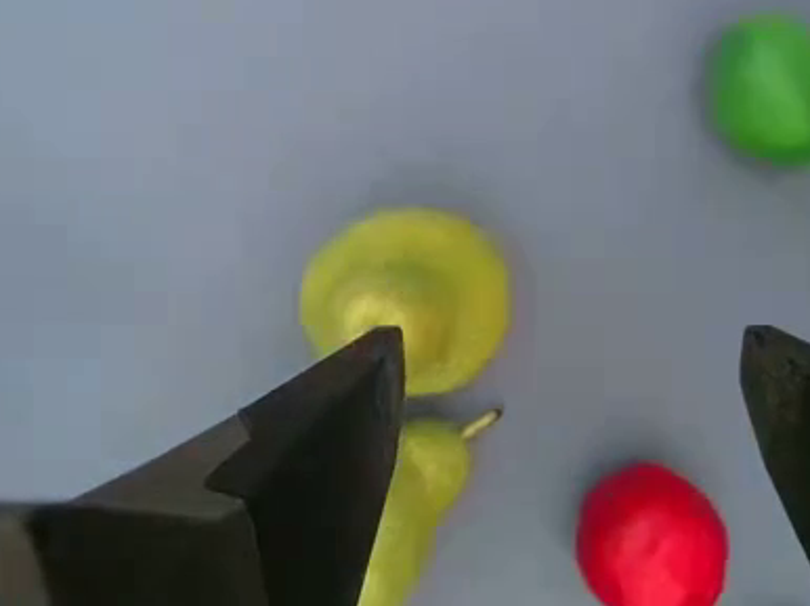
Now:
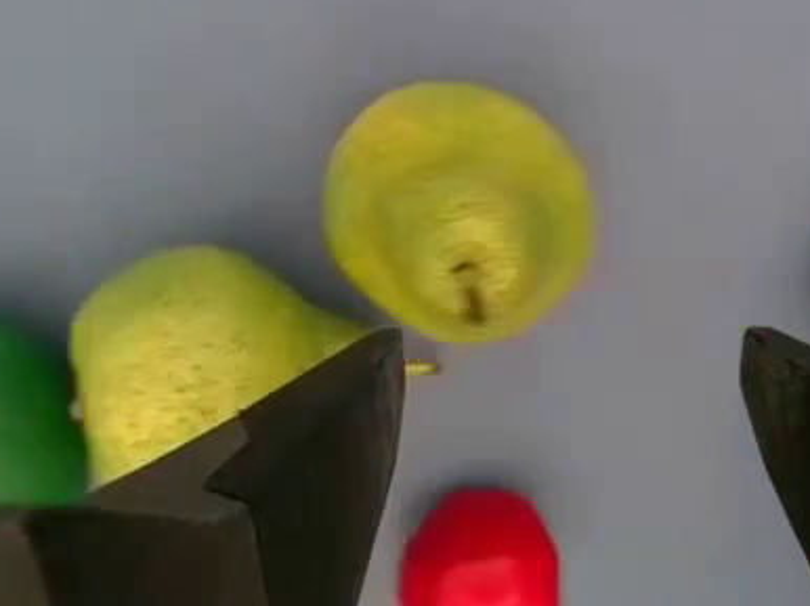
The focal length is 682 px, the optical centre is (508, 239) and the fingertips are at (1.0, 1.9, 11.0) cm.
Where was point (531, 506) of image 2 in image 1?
[663, 463]
